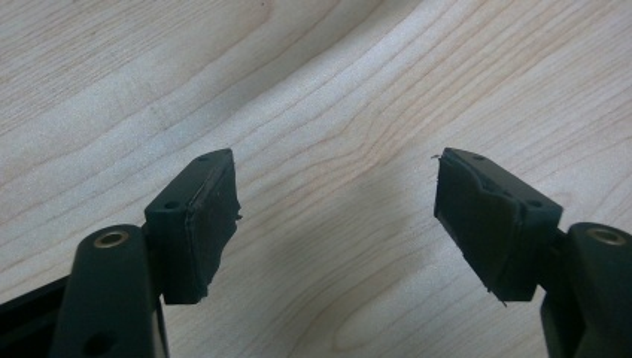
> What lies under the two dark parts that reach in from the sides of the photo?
A pale surface with a wood-grain pattern lies under them.
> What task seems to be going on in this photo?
No clear task is under way, as the gripper is open and holding nothing.
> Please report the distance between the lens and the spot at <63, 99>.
122 millimeters
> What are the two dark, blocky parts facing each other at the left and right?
Gripper fingers
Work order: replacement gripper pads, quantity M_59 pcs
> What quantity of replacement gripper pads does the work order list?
The work order lists M_59 pcs.
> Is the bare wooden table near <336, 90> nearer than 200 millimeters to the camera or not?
Yes
